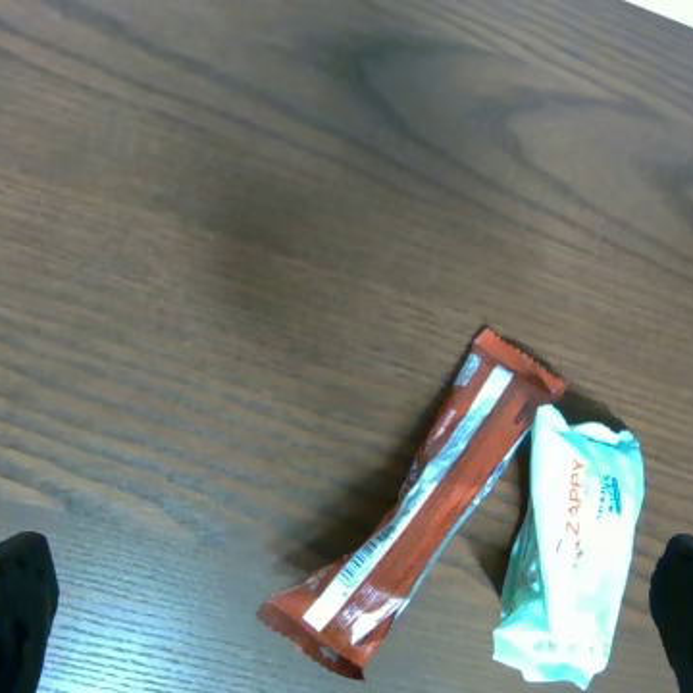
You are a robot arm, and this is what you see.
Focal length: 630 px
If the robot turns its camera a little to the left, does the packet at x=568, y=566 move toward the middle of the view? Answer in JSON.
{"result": "no"}
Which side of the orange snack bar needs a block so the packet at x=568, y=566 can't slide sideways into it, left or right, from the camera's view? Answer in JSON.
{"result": "right"}
